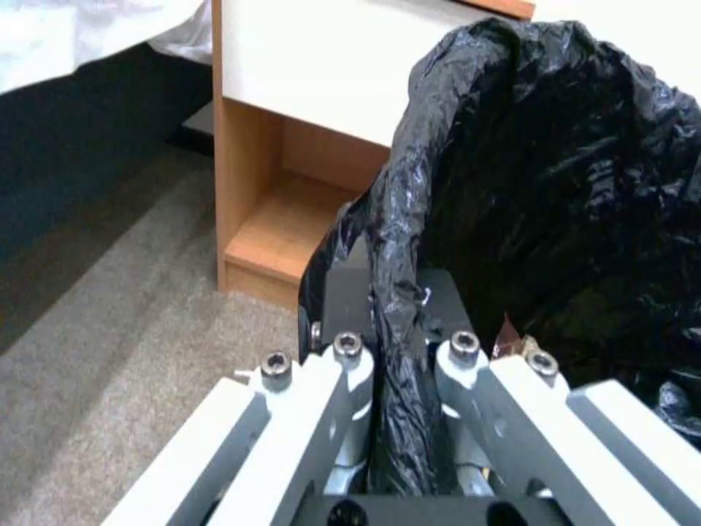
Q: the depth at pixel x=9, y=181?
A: approximately 34 cm
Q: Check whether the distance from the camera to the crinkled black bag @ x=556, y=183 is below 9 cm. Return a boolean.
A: false
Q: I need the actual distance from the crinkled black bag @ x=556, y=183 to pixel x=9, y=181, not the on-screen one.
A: approximately 47 cm
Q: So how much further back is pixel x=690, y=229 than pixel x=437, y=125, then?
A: approximately 6 cm
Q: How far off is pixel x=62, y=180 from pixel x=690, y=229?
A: approximately 56 cm
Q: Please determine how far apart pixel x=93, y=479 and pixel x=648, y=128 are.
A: approximately 57 cm
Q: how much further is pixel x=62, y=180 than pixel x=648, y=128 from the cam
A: approximately 24 cm
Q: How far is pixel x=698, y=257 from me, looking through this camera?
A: approximately 18 cm
